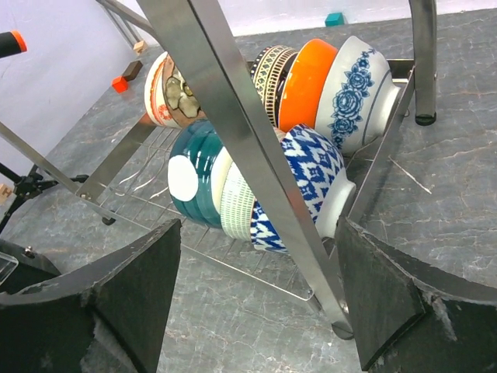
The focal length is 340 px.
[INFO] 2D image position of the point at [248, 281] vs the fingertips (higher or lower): Lower.
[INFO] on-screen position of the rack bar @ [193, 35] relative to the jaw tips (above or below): Above.
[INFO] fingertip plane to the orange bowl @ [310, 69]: 195 millimetres.
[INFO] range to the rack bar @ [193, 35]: 88 millimetres.
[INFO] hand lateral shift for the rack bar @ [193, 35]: Left by 16 millimetres.
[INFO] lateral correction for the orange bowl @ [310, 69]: Right by 46 millimetres.
